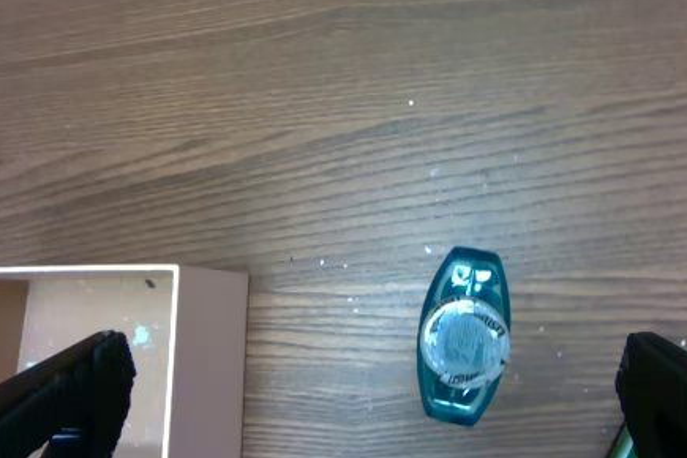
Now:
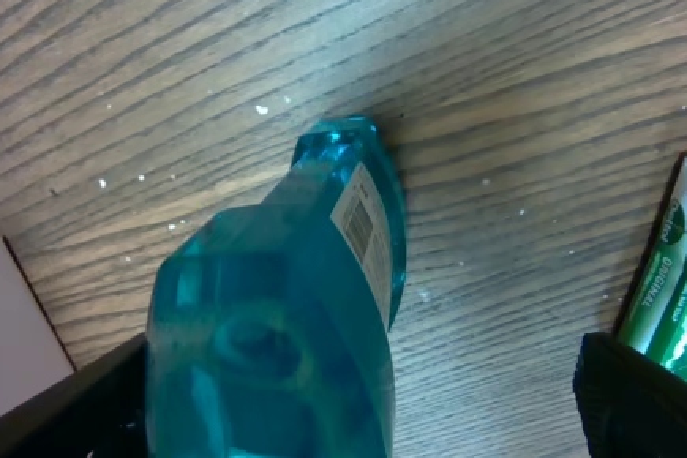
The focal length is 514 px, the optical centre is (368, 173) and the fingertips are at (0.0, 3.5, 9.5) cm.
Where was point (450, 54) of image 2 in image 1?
[537, 252]
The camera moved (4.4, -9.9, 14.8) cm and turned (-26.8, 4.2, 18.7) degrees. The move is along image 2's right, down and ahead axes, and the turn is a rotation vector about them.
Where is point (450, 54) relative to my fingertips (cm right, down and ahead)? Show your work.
Match in image 1: (537, 252)
Lens distortion: small
Corrected for the turn = (537, 252) rotated by (26.8, -4.2, -18.7) degrees = (482, -46)
Parallax in y = -46 − 54 = -100 px
Pixels from centre = -46 − 173 = -219 px
Depth = (focal length × move down − pixels from centre × move ahead) ÷ parallax = (514 × (-9.9) − (-219) × 14.8) ÷ (-100) = (-5088.6 − (-3241.2)) ÷ (-100) = -1847.4 ÷ (-100) = 18.5 cm
Right of the camera = (x − centre x) × depth ÷ focal length = (450 − 368) × 18.5 ÷ 514 = 3.0 cm
Down from the camera = (y − centre y) × depth ÷ focal length = (54 − 173) × 18.5 ÷ 514 = -4.3 cm
From the fingertips = (right, down, depth) − fingertips = (3.0, -4.3, 18.5) − (0.0, 3.5, 9.5) = (3.0, -7.8, 9.0) cm
If I closed now, would that point be between the fingertips? no
